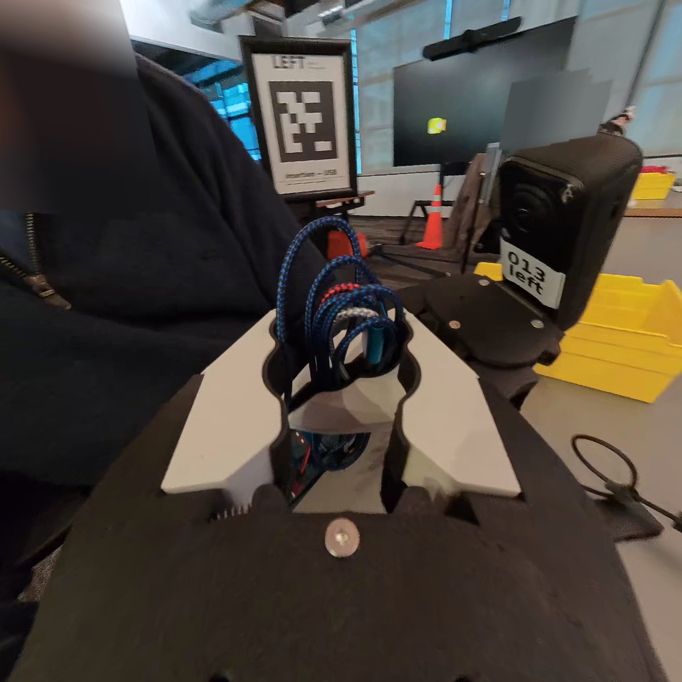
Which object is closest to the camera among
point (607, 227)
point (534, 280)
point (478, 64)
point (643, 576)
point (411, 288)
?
point (607, 227)

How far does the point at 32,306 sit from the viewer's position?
218mm

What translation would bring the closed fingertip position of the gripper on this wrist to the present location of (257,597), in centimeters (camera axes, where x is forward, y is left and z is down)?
(-11.0, 1.3, 5.3)

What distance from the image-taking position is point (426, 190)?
4668 mm

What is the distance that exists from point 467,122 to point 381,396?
3.952m

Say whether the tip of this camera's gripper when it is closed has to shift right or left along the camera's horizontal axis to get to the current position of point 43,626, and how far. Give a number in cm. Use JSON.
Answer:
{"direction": "left", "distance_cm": 4.5}

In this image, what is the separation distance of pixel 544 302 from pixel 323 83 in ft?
2.534

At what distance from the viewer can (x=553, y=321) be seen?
15.7 centimetres

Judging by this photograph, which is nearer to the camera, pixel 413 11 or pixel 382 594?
pixel 382 594

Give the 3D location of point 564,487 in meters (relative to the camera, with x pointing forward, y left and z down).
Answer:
(0.061, -0.048, 0.031)

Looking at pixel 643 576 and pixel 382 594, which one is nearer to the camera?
pixel 382 594

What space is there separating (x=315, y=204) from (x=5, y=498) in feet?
2.528

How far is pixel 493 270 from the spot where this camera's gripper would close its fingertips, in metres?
0.533

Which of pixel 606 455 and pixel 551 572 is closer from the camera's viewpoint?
pixel 551 572

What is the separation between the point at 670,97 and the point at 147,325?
5.402 metres

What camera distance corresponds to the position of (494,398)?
0.083 meters

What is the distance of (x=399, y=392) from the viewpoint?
13.8 centimetres

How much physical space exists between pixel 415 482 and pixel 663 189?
2.176 meters

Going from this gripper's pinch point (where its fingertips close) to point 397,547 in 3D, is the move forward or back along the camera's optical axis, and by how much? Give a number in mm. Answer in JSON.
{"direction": "back", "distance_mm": 104}

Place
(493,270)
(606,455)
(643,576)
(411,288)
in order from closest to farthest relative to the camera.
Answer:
(411,288), (643,576), (606,455), (493,270)

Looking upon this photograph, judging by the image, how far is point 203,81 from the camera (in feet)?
15.490

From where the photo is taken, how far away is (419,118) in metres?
3.287

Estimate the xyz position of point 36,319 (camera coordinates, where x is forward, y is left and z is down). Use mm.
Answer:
(218, 232, -17)

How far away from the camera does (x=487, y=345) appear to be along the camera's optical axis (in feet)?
0.488

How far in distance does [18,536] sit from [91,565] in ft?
0.999

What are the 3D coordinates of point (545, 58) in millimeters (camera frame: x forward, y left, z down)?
(2517, -1801, -2485)

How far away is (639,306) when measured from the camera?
0.473 metres
